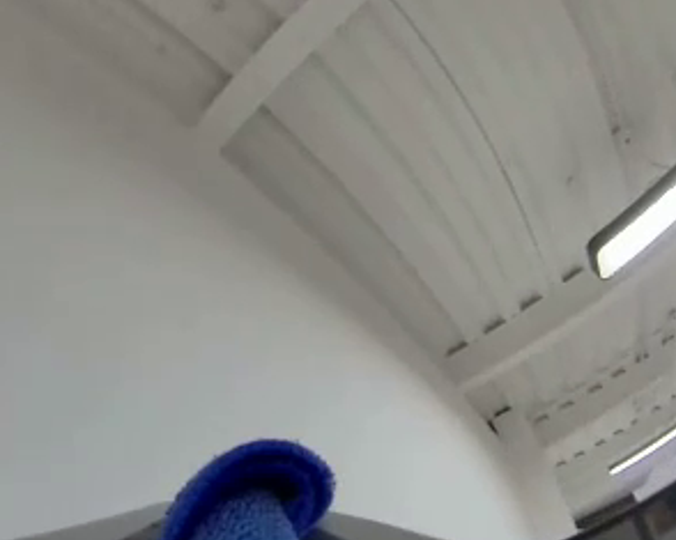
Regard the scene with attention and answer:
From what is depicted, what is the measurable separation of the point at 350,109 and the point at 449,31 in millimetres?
399

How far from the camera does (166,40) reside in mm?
873

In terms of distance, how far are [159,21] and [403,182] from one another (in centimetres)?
96.3

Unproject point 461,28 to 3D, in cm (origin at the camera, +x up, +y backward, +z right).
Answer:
(74.8, -102.0, 41.4)

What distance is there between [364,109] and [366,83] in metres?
0.081

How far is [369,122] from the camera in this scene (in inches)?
45.77

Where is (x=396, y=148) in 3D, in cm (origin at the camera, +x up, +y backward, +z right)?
(42.1, -123.1, 21.1)

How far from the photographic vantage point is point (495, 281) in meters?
1.703

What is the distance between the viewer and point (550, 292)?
181.7 cm

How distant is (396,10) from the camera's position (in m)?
0.964

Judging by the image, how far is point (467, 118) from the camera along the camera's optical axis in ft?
3.951

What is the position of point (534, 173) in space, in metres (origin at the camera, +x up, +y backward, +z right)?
(0.388, -1.371, 0.787)

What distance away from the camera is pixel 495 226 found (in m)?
1.499

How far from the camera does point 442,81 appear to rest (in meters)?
1.115

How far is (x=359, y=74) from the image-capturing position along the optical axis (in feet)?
3.494
